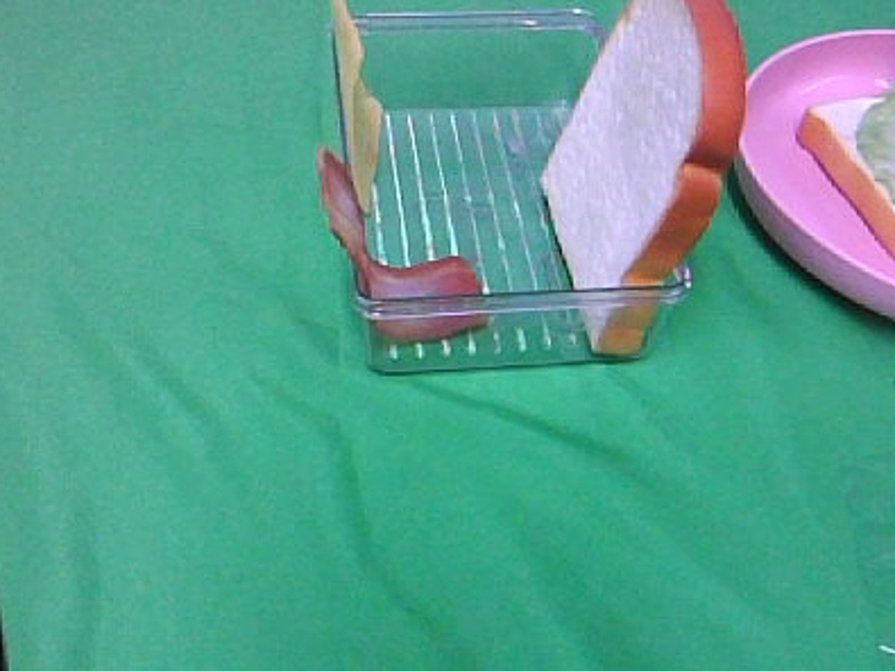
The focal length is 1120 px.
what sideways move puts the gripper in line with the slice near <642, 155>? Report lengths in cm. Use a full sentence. To be in line with the slice near <642, 155>, the fingertips should slide 7.8 cm to the right.
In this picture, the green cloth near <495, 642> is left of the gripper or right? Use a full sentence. Measured against the claw, the green cloth near <495, 642> lies right.
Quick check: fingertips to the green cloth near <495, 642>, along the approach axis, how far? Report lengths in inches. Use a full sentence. The along-axis distance from the fingertips to the green cloth near <495, 642> works out to 8.8 in.
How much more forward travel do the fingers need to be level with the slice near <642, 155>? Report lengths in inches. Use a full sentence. Along the gripper's pointing direction, the slice near <642, 155> lies ahead of the fingertips by 12.9 in.
